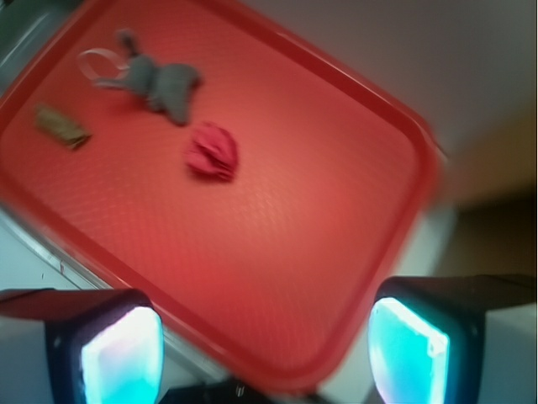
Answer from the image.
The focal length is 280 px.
Find the true width of the wood chip. (in mm)
=> 25
Next, the distance between the tray located at (336, 194) and the wood chip located at (61, 126). (in mm)
=> 298
